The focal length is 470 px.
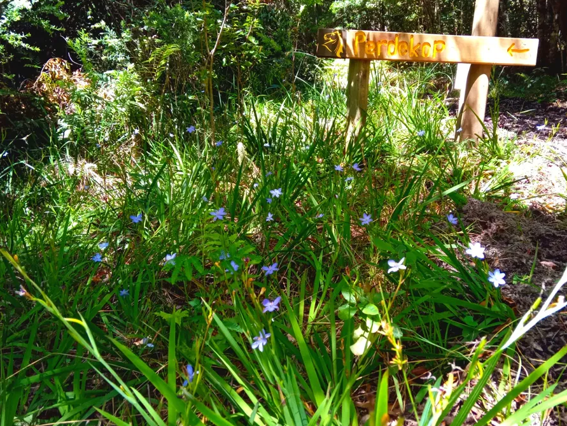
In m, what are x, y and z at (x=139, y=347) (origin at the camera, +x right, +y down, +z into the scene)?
(-0.45, 0.42, 1.50)

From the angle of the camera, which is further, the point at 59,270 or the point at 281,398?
the point at 59,270

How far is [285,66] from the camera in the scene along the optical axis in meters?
4.49

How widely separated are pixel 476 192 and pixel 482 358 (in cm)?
122

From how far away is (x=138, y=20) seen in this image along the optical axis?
4.38 metres

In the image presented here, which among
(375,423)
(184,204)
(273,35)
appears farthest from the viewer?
(273,35)

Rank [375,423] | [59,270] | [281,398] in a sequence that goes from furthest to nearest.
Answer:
[59,270] > [281,398] > [375,423]

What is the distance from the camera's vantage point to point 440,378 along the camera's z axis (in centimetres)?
118

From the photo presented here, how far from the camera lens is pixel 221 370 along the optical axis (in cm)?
146

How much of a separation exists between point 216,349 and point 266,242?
690 millimetres

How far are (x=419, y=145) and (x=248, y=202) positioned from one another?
1300 mm

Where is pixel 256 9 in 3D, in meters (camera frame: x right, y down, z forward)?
(-0.20, -1.50, 3.54)

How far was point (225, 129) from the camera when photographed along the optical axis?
320 centimetres

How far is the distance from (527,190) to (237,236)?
1.73 meters

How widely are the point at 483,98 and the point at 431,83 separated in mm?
1598

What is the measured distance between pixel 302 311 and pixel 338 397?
0.34 metres

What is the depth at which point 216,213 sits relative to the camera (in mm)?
1870

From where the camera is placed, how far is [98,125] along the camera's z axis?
346 cm

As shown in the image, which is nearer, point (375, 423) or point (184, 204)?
point (375, 423)

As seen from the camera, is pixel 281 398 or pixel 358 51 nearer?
pixel 281 398

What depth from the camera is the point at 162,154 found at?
294 centimetres

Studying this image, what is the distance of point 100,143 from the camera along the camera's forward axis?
339 centimetres

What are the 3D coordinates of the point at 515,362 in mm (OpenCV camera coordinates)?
(702, 452, 1374)
